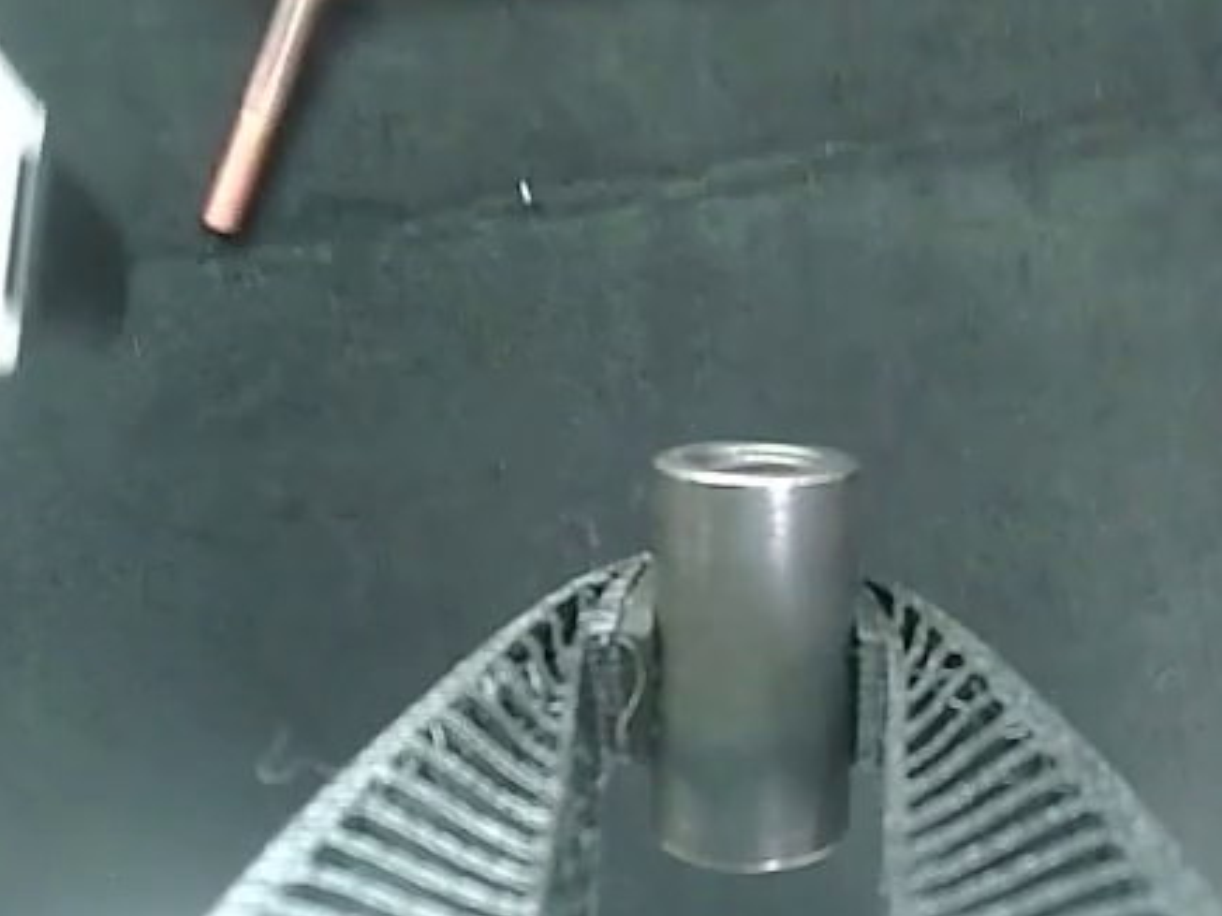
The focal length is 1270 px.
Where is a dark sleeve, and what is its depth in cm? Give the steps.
Position in the image: (751, 692)
Endpoints: (661, 657), (852, 657)
Apparent size = 852 - 661 = 191 px
Real size ≈ 1.9 cm
Distance = focal length · real size / apparent size = 1270 · 1.9 / 191 = 12.6 cm
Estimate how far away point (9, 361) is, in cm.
32.6
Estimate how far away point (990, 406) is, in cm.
29.7
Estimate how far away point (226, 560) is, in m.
0.323
